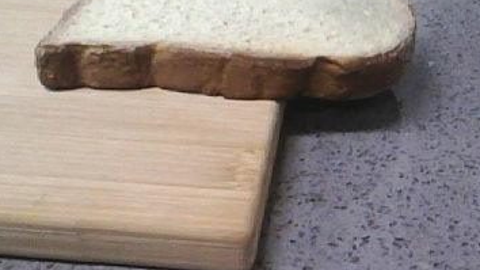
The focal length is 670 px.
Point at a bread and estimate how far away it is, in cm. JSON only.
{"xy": [239, 29], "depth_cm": 25.8}
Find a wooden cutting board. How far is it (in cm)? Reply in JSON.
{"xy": [40, 129], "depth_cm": 22.6}
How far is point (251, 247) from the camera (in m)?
0.19
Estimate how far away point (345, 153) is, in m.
0.25
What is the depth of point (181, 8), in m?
0.27
